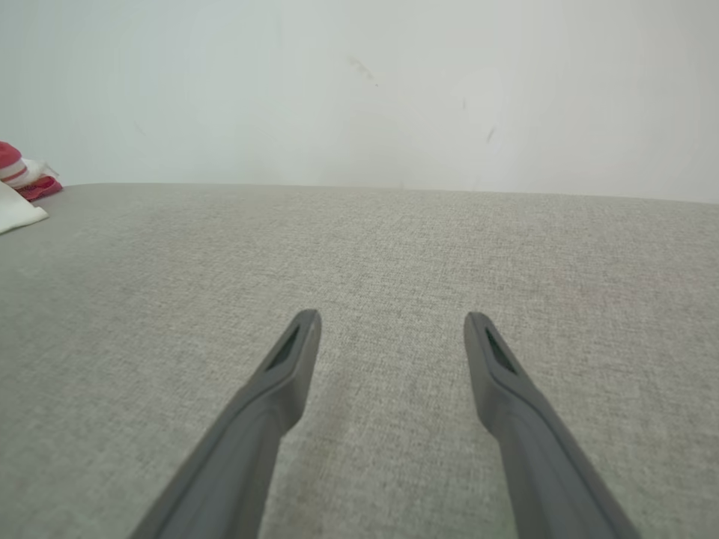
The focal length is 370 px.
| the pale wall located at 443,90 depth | 41.6 centimeters |
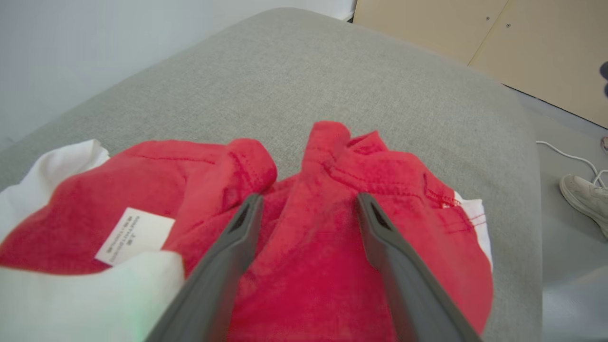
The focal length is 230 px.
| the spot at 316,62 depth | 29.7 centimeters |
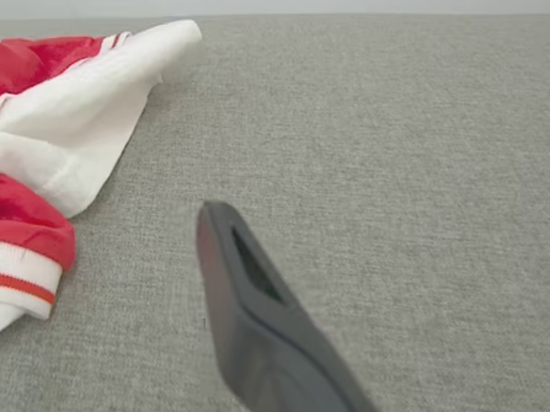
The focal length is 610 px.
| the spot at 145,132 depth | 25.9 centimeters |
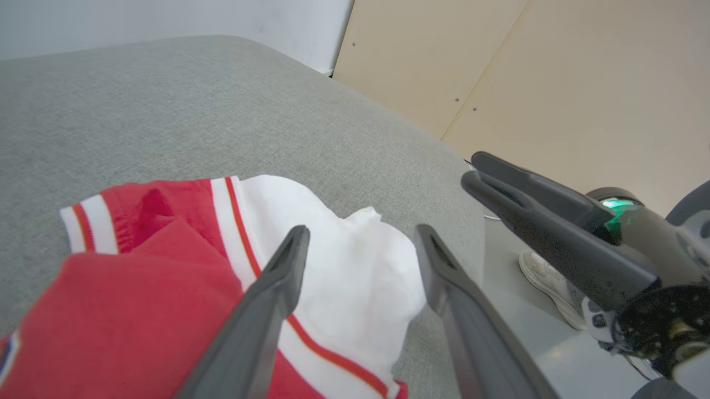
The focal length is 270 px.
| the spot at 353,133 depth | 31.2 centimeters |
